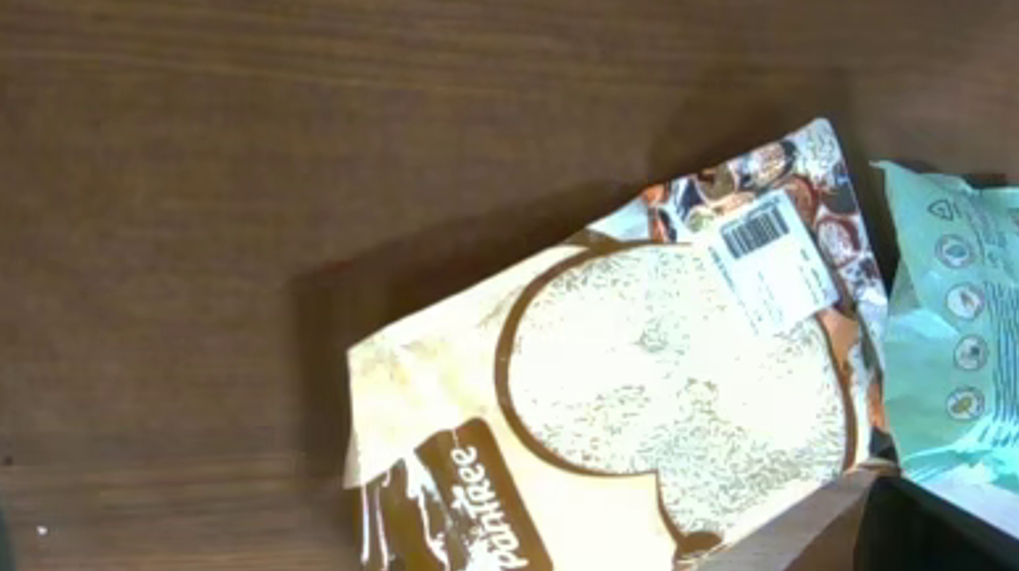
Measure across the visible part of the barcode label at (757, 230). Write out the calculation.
Physical span: about 2.4 cm
Endpoints: (727, 245), (784, 217)
Apparent span = sqrt((784 - 727)^2 + (245 - 217)^2) = 64 px
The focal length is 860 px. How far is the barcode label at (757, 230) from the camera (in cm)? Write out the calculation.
Depth = focal length * physical span / apparent span = 860 * 2.4 / 64 = 32.2 cm
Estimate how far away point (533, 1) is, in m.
0.330
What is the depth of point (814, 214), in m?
0.331
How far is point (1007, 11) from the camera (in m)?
0.361
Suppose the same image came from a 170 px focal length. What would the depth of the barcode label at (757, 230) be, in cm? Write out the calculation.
Depth = focal length * physical span / apparent span = 170 * 2.4 / 64 = 6.4 cm
